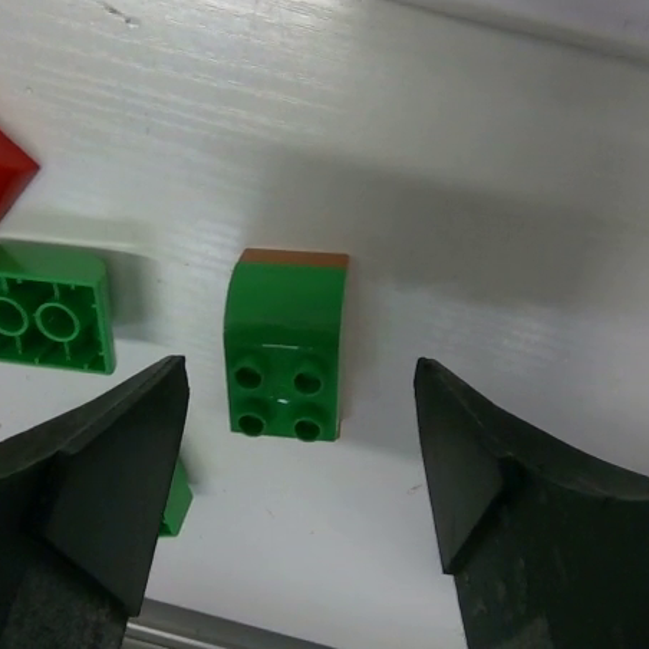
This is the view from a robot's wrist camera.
Input: Which way should the gripper drift, left or right, to bump into the hollow-side-up green brick @ [30, 309]?
Output: Left
Input: Someone meant to say 'the left one' of the hollow-side-up green brick @ [30, 309] and the green-brown brick @ [287, 339], as the camera sees them, but said 'the right one' by mistake. Which did they intend, the hollow-side-up green brick @ [30, 309] or the green-brown brick @ [287, 339]?
Output: The hollow-side-up green brick
